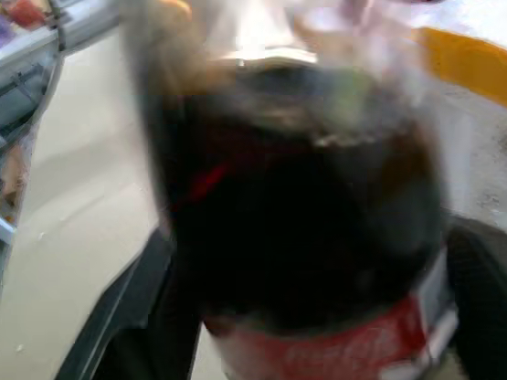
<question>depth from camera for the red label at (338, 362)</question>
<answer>0.060 meters</answer>
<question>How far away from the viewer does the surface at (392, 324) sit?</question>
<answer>0.059 meters</answer>
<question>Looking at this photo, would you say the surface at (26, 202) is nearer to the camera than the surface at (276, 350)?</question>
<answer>no</answer>
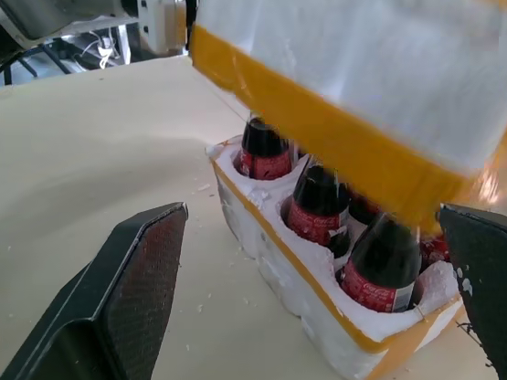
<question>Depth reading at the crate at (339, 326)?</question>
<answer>0.244 meters</answer>
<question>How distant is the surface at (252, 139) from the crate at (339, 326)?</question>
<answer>0.179 meters</answer>
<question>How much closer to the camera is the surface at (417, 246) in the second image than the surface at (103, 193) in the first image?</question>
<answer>0.061 meters</answer>
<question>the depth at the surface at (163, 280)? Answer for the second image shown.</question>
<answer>0.082 meters</answer>
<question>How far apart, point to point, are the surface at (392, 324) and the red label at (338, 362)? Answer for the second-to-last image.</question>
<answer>0.011 meters</answer>
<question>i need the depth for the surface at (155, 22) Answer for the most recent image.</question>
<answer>0.285 meters</answer>
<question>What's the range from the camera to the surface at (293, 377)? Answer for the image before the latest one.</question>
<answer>0.062 meters</answer>
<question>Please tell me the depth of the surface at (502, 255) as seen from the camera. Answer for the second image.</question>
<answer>0.071 meters</answer>
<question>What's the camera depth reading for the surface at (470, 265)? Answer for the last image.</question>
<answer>0.083 meters</answer>
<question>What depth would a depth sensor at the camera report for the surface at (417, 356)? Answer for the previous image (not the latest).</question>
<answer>0.062 meters</answer>
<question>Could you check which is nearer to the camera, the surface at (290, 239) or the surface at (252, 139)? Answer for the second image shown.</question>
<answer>the surface at (290, 239)</answer>
